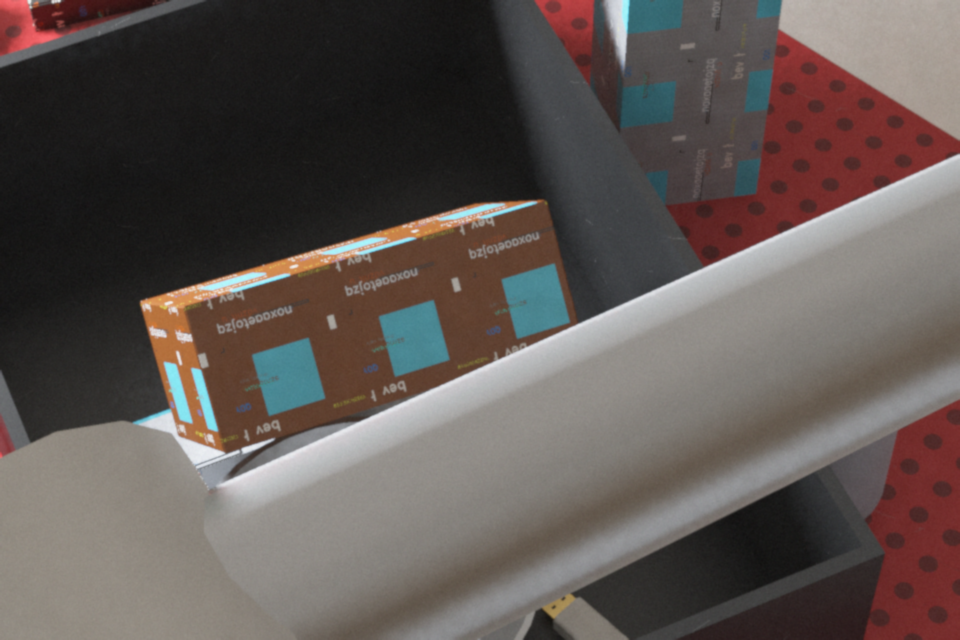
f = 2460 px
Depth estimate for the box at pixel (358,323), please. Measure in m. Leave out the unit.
1.014
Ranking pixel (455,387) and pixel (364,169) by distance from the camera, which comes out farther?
pixel (364,169)
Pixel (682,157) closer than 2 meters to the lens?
yes
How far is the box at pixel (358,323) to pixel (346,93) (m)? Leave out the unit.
0.266
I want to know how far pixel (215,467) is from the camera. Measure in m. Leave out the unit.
1.089
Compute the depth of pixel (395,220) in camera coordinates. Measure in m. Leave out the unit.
1.229
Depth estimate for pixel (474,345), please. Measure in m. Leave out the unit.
1.030
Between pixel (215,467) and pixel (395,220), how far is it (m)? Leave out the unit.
0.196
